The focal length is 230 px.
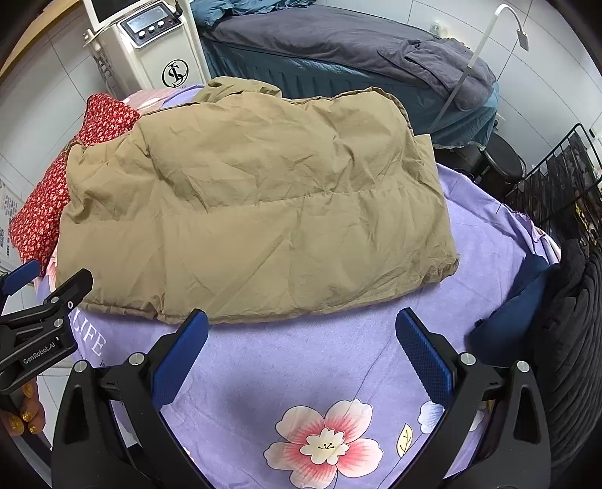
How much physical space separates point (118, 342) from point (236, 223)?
292 mm

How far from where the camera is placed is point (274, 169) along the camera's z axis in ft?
0.722

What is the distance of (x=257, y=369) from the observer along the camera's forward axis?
0.263 metres

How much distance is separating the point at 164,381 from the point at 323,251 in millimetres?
178

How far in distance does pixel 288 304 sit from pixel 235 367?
0.129 meters

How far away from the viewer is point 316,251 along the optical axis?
220 millimetres

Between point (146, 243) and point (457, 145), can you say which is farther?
point (457, 145)

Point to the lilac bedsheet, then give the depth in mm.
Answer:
(339, 361), 269 mm

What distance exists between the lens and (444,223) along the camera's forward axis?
0.768 feet

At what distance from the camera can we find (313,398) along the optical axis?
250 millimetres

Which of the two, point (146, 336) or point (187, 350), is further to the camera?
point (146, 336)

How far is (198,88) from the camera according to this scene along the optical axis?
0.470 metres

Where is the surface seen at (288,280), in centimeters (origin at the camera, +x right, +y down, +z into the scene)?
(-1.1, 3.5, 22.2)

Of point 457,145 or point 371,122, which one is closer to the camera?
point 371,122

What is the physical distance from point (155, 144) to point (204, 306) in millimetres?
195

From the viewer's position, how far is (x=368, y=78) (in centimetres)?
62.4

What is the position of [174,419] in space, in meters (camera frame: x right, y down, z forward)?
(-0.181, 0.251, 0.223)

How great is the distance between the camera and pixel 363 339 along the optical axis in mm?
279
